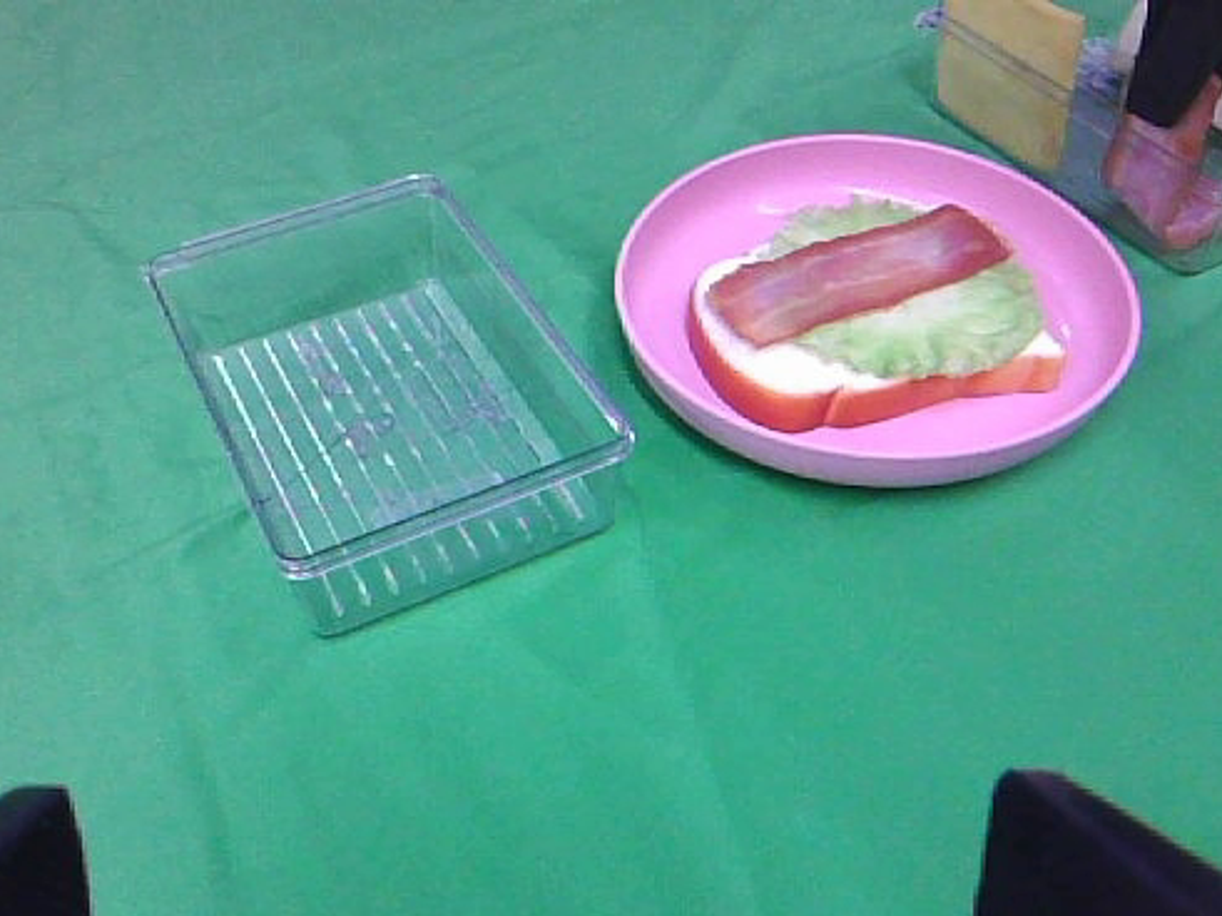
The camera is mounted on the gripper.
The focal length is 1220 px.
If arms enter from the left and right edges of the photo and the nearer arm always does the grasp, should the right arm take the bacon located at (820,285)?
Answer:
yes
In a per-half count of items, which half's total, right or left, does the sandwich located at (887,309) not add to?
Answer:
left
